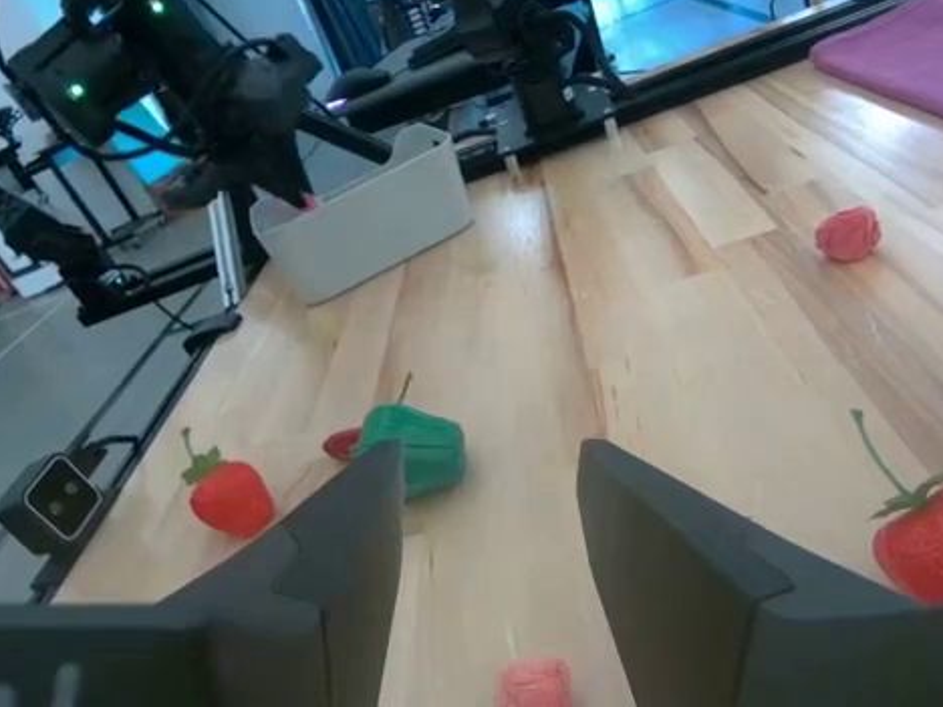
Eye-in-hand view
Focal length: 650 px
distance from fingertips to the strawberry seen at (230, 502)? roughly 28.0 cm
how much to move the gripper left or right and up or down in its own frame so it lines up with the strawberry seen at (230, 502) left 12.4 cm / down 14.6 cm
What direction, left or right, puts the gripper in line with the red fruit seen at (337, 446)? left
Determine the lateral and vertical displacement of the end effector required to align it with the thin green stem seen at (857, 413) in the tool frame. right 16.3 cm / down 6.4 cm
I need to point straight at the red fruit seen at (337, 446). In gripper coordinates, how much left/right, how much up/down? left 7.0 cm / down 13.0 cm
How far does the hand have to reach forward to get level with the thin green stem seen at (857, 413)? roughly 14.7 cm
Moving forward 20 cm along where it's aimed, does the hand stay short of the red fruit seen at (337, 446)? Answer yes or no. yes
